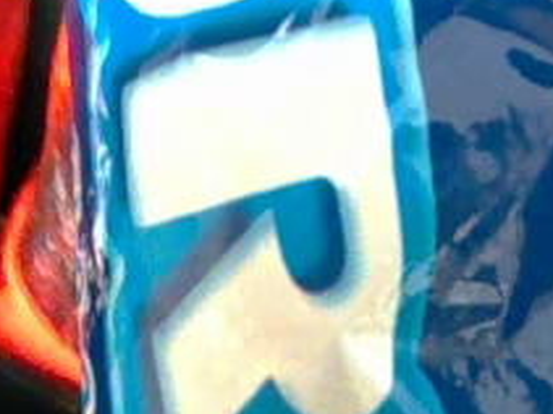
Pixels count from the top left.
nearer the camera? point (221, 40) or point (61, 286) point (221, 40)
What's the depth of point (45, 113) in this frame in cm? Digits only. 12.3
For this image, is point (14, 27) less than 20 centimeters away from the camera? yes
